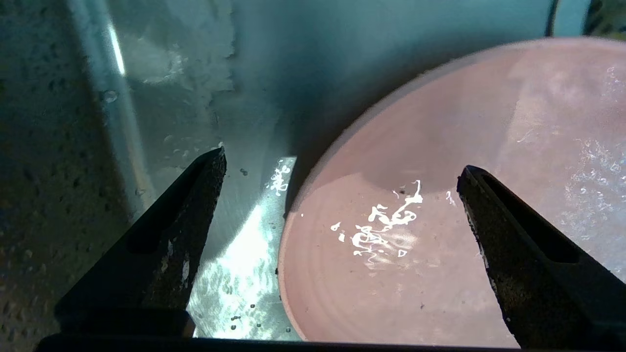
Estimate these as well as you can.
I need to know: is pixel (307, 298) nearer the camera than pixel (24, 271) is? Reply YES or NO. NO
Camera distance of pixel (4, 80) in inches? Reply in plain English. Roughly 3.4 inches.
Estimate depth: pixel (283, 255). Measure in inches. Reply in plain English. About 5.3 inches from the camera.
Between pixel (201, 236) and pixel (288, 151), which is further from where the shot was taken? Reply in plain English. Pixel (288, 151) is more distant.
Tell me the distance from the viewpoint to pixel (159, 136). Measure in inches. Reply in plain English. About 5.1 inches.
